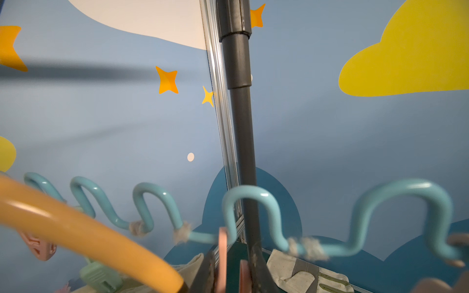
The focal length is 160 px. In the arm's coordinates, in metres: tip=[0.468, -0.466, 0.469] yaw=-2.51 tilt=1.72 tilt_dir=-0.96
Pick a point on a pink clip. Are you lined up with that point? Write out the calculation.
Pink clip: pixel (223, 243)
Going straight down, the gripper lands at: (231, 252)
Offset right in the picture: about -0.004 m
Offset up in the picture: about -0.005 m, ignoring height (the point only appears above the landing spot because of the viewpoint)
Picture right, in the arm's axes = (cos(yaw), sin(yaw)) = (cos(-2.51), sin(-2.51)) = (-0.807, -0.590)
Picture up, in the arm's axes = (-sin(yaw), cos(yaw)) = (0.590, -0.807)
Move = offset right * picture right + offset up * picture up = -0.004 * (-0.807, -0.590) + (-0.005) * (0.590, -0.807) = (0.000, 0.006) m
New position = tip + move = (0.468, -0.466) + (0.000, 0.006) = (0.468, -0.460) m
Distance to move = sqrt(0.000^2 + 0.006^2) = 0.006 m
Lined up (within 0.02 m)? 0.006 < 0.02, so yes
